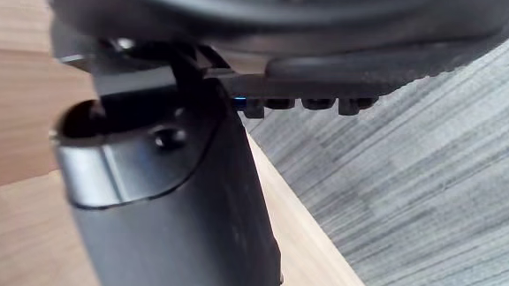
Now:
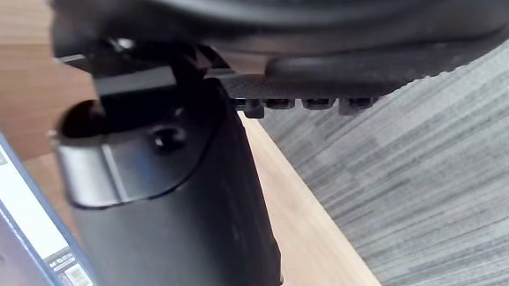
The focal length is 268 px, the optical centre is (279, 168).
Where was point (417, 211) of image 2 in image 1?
[445, 246]
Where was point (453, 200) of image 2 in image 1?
[489, 233]
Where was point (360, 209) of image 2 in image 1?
[375, 243]
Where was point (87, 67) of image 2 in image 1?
on the gripper
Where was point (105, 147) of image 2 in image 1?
on the gripper
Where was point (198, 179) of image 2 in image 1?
on the gripper
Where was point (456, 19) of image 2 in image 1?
on the gripper
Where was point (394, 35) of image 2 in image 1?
on the gripper
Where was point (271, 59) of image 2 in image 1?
on the gripper
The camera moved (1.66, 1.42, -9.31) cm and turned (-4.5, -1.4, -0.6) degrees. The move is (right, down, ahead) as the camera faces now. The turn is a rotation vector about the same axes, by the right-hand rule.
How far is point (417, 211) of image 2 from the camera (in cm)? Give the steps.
Match in image 1: (445, 246)
Lens distortion: small
Corrected for the turn = (445, 246) rotated by (4.5, 1.4, 0.6) degrees = (450, 226)
Shift in x = 450 − 417 = 33 px
Pixels from centre = 450 − 279 = 171 px
Depth = (focal length × move right − pixels from centre × move ahead) ÷ shift = (268 × 1.66 − 171 × (-9.31)) ÷ 33 = (444.88 − (-1592.01)) ÷ 33 = 2036.89 ÷ 33 = 61.7 cm
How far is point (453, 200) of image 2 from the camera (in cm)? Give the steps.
Match in image 1: (489, 233)
Lens distortion: small
Corrected for the turn = (489, 233) rotated by (4.5, 1.4, 0.6) degrees = (496, 214)
Shift in x = 496 − 453 = 43 px
Pixels from centre = 496 − 279 = 217 px
Depth = (focal length × move right − pixels from centre × move ahead) ÷ shift = (268 × 1.66 − 217 × (-9.31)) ÷ 43 = (444.88 − (-2020.27)) ÷ 43 = 2465.15 ÷ 43 = 57.3 cm
